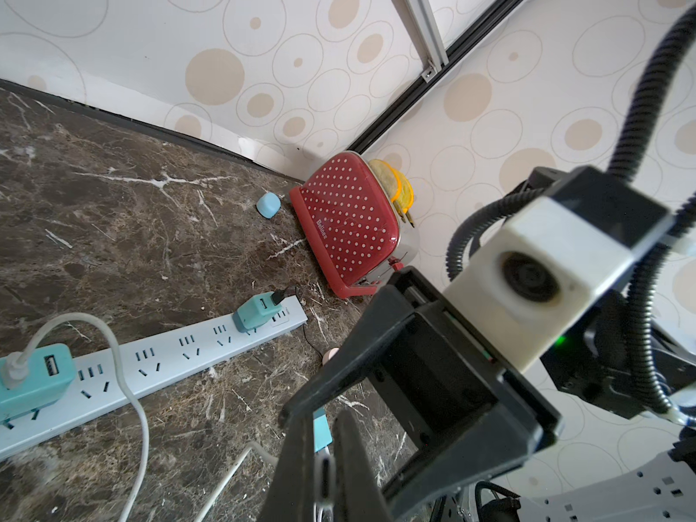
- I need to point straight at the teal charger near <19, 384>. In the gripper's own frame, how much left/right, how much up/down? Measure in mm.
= left: 166 / down: 41
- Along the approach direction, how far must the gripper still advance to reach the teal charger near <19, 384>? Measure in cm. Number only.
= 5.2
